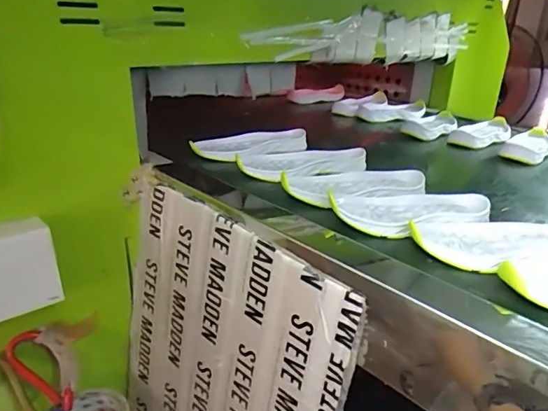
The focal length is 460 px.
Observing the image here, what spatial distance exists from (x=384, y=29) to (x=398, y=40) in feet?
0.16

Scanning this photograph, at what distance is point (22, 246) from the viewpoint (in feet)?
1.55

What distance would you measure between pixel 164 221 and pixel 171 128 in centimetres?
15.3

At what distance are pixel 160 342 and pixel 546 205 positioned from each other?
0.50 metres

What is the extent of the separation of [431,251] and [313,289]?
10.7 cm

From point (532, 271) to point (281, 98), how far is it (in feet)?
2.86

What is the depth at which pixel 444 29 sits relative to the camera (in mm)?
926

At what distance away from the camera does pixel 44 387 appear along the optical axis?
54.7 centimetres

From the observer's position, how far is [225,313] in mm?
486

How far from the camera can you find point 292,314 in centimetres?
40.8

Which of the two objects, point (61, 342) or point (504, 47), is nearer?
point (61, 342)

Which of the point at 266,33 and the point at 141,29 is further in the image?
the point at 266,33

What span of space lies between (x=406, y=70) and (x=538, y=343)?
0.90 meters

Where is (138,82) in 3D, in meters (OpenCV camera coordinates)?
(-0.160, -0.145, 0.574)

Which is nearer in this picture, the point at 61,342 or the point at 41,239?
the point at 41,239

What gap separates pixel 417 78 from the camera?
1031 mm

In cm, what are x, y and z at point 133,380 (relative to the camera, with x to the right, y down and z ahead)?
(-19.5, 24.3, 64.1)

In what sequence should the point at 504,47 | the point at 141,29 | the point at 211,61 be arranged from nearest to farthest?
the point at 141,29 < the point at 211,61 < the point at 504,47

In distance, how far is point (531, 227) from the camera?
438 millimetres

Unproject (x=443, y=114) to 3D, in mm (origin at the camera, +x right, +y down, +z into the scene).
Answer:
(342, -182, 933)

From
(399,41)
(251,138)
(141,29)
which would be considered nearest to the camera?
(141,29)

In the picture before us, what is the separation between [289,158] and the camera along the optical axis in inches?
24.99

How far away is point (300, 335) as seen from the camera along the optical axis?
1.328 ft
